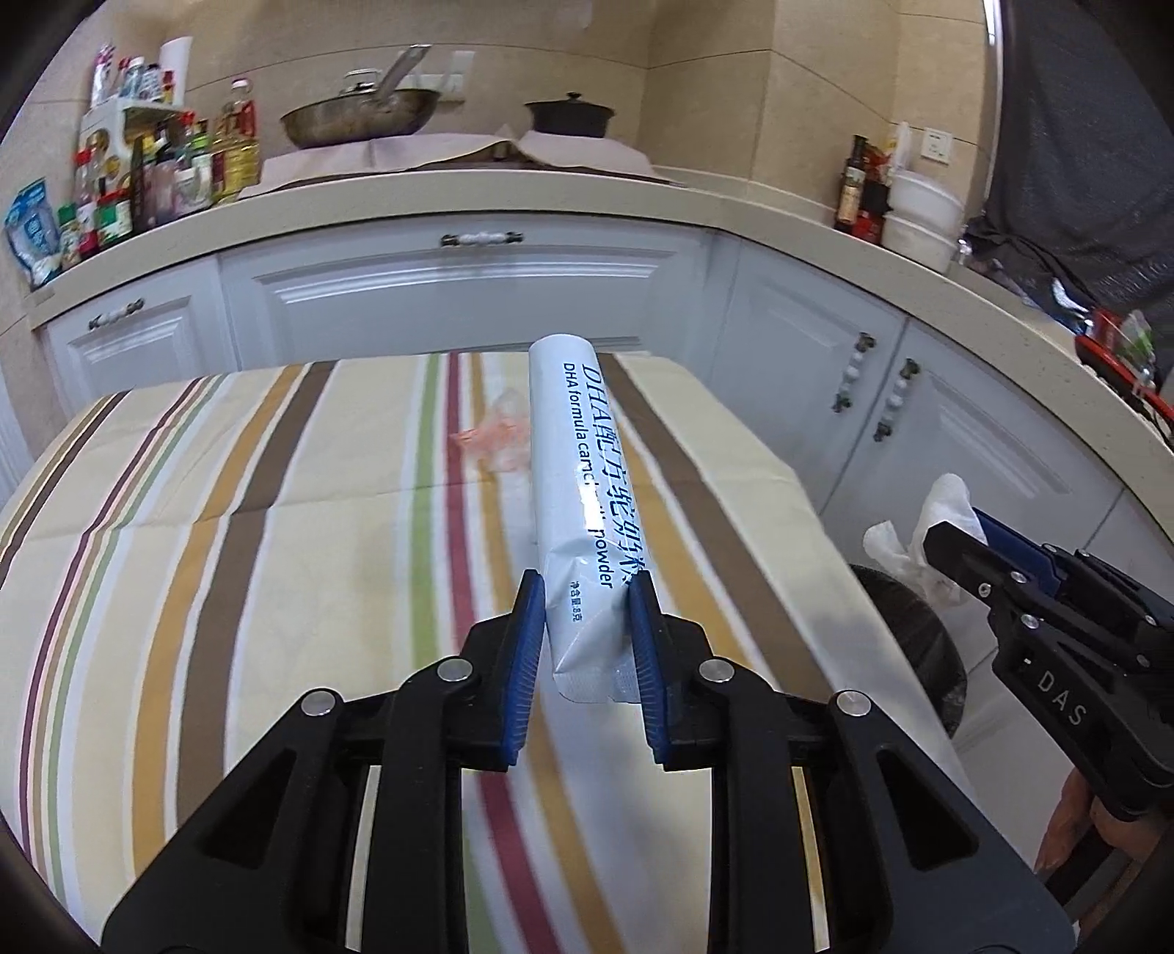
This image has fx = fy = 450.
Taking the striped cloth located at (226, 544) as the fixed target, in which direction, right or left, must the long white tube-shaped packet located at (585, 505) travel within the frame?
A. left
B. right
A.
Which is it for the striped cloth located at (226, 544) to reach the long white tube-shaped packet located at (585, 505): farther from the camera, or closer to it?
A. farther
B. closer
B.
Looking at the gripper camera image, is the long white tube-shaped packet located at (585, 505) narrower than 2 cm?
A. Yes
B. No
B.
